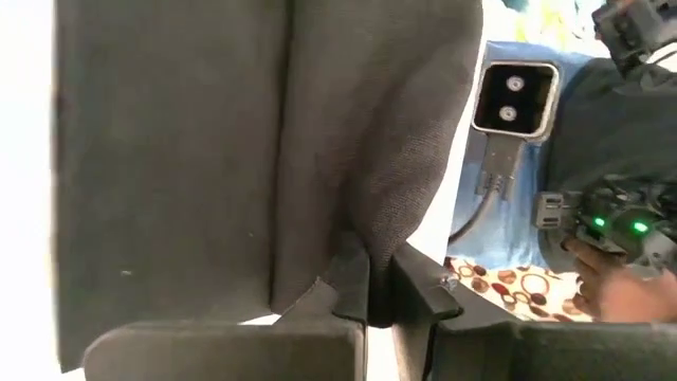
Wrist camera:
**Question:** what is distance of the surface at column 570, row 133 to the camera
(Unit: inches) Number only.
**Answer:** 26.5

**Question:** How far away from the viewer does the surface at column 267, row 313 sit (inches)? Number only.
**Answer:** 5.2

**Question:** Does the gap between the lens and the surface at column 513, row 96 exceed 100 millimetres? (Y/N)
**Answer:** Y

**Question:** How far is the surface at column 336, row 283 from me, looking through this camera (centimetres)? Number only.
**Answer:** 7.1

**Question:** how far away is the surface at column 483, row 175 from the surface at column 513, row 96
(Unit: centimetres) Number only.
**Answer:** 5.3

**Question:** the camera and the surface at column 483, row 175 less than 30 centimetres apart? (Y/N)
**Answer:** Y

